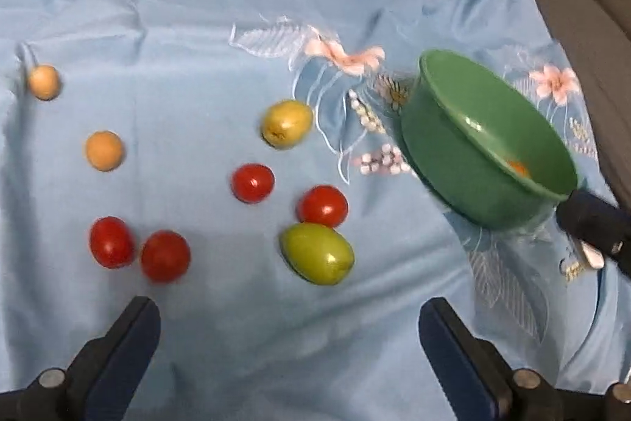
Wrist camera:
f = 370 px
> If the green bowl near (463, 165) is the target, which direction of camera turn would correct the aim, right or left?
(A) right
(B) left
(A)
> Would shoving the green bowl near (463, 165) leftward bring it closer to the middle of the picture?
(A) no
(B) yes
(B)
